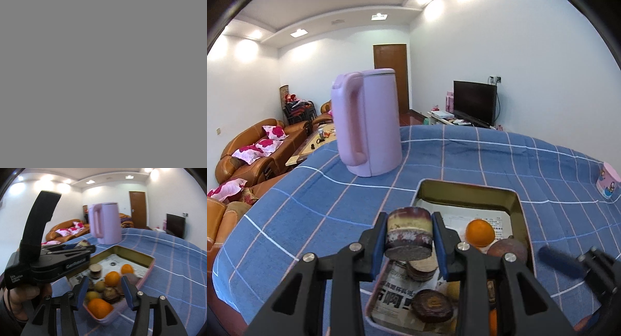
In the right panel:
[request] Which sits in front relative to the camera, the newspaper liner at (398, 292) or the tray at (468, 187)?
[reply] The newspaper liner
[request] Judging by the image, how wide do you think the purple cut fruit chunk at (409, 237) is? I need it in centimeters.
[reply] 2.9 centimeters
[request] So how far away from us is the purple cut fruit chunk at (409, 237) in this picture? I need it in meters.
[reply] 0.091 meters
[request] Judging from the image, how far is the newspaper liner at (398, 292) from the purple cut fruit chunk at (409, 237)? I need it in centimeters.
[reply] 9.5 centimeters
